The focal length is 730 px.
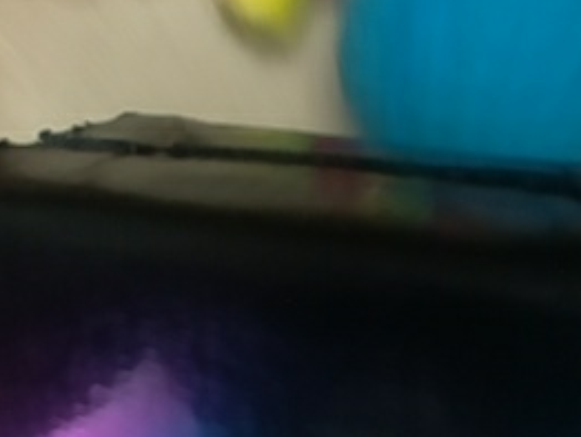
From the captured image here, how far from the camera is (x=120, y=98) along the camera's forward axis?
112 millimetres

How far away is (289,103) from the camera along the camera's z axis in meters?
0.113

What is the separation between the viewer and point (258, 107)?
113mm

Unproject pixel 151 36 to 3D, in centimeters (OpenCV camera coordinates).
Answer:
(-2.1, -2.7, 11.1)

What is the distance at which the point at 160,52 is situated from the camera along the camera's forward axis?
0.364 feet

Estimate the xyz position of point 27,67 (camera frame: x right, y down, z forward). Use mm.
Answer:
(-40, -23, 111)

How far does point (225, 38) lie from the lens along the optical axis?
0.111 meters

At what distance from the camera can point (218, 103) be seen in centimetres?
11.3

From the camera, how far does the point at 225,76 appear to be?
0.112 m

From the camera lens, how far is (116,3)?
10.9cm

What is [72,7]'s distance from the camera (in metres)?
0.109

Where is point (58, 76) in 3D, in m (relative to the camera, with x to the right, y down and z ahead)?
(-0.035, -0.022, 0.111)
